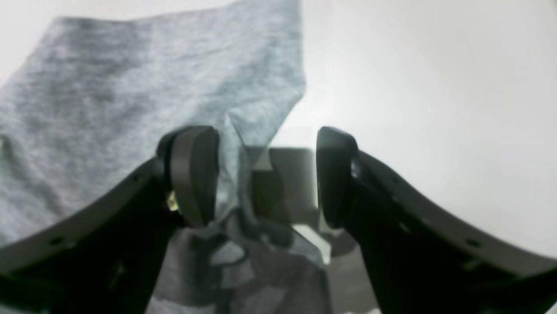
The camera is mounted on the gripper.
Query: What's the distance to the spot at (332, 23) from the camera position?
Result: About 0.138 meters.
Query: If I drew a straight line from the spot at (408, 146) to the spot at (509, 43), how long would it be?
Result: Somewhere around 0.079 meters.
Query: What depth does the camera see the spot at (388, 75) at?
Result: Roughly 0.137 meters.
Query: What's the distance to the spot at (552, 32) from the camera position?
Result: The spot at (552, 32) sits about 0.129 meters away.
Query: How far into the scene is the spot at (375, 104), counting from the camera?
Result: Around 0.138 meters.
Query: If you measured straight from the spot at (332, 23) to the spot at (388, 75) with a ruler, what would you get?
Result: 0.044 meters or so.
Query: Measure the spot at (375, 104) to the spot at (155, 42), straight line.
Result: Approximately 0.135 meters.
